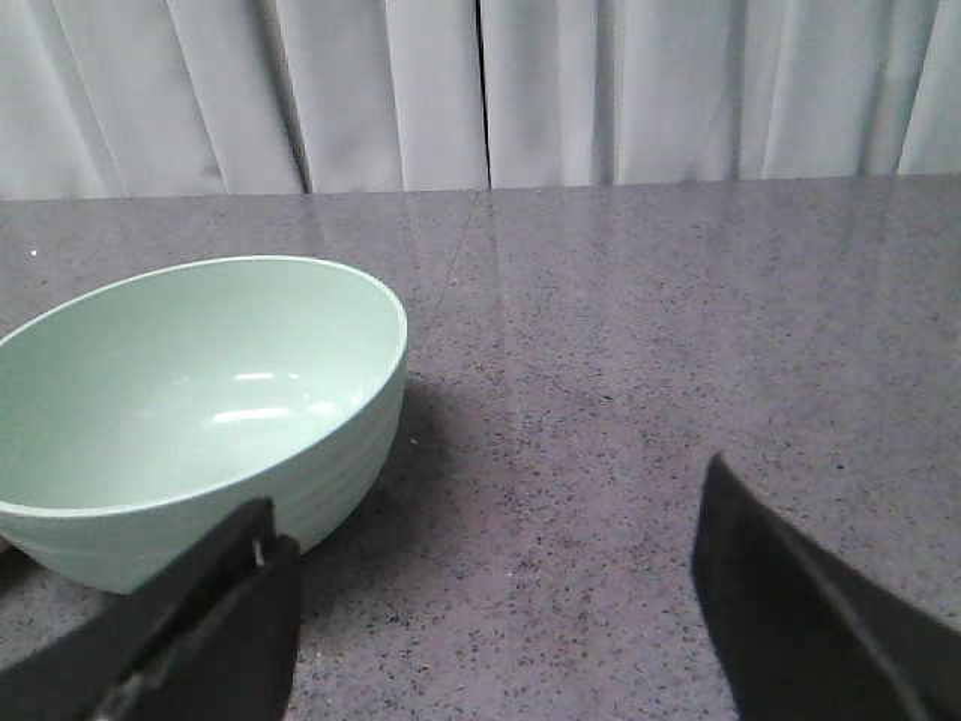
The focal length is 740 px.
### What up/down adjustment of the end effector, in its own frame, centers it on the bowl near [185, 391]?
down: 10 centimeters

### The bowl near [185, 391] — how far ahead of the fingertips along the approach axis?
approximately 28 centimeters

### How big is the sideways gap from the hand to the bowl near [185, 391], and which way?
left: 17 centimeters

